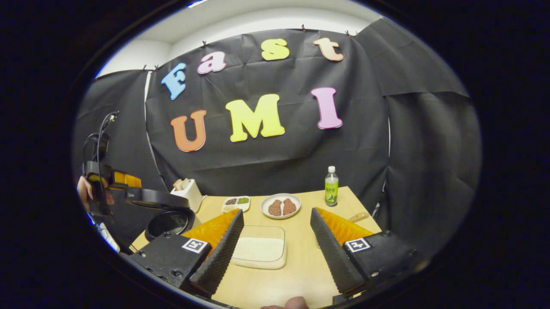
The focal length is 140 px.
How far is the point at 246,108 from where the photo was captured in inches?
33.07

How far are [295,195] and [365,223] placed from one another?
43.4 cm

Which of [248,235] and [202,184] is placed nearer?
[248,235]

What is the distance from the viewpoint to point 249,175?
3.034 ft

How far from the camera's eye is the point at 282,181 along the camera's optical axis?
93.1cm

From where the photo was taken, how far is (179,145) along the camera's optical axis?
82.1 cm

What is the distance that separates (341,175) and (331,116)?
46.4cm

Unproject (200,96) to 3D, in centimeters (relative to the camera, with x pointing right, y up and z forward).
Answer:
(-52.3, 48.0, 76.9)

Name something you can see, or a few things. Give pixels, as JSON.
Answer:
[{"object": "lid", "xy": [158, 198]}, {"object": "wooden table", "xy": [300, 262]}]

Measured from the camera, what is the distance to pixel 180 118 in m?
0.78

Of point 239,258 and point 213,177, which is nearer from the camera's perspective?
point 239,258

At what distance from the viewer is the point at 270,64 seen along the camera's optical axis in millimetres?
743

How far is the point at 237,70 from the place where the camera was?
29.51 inches

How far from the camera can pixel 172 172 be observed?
0.86 meters

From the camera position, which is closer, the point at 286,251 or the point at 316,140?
the point at 286,251

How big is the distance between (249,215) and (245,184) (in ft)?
1.13

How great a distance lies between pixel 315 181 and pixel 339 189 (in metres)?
0.23

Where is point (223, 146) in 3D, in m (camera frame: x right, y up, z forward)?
(-0.352, 0.083, 0.882)
